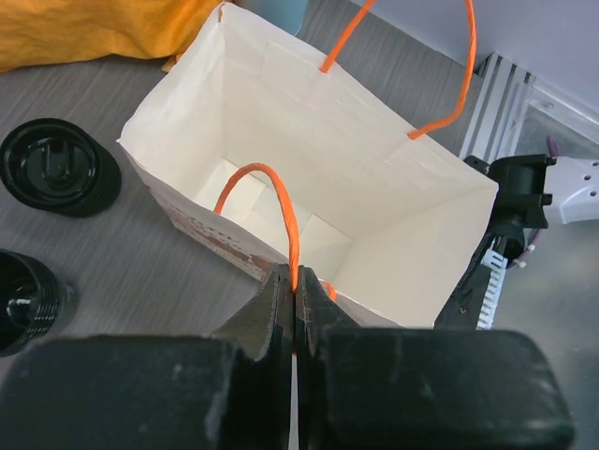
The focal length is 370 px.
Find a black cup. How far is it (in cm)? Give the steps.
Location: (54, 169)
Edge pixels: (49, 211), (70, 123)
Size in pixels = √((70 − 49)² + (211 − 123)²) = 90 px
Physical size ≈ 9.0 cm
Distance from the camera = focal length × physical size / size in pixels = 370 × 9.0 / 90 = 37.0 cm
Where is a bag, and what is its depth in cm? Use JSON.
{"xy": [391, 211], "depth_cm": 35.4}
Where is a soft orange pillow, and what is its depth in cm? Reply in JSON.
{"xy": [42, 32], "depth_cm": 40.6}
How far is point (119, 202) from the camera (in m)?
0.446
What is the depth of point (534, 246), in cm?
55.8
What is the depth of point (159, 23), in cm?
44.1
